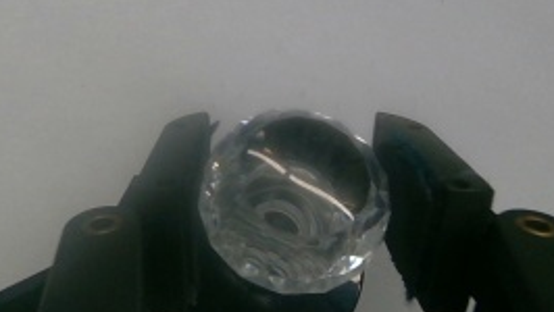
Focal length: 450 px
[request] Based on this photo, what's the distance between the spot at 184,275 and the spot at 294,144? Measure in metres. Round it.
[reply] 0.03 m
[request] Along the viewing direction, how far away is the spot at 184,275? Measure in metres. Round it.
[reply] 0.08 m
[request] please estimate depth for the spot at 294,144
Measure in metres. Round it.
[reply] 0.09 m
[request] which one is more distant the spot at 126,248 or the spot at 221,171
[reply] The spot at 221,171
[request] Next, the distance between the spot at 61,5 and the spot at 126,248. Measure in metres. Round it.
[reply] 0.15 m
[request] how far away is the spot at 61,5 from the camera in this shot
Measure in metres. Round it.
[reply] 0.18 m
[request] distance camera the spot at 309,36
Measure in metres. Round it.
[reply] 0.19 m
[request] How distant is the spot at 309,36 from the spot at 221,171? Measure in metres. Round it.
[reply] 0.12 m
